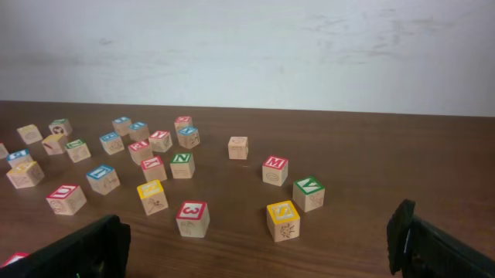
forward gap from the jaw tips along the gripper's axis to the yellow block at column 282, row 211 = 156mm
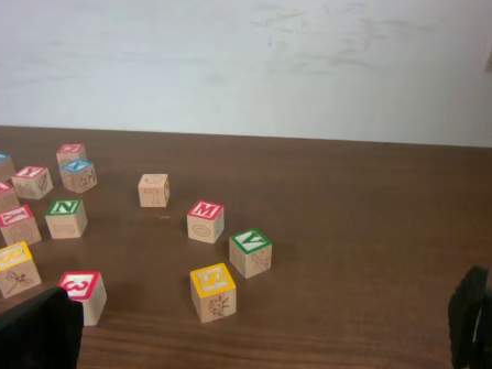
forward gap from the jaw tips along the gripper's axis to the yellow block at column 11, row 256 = 181mm
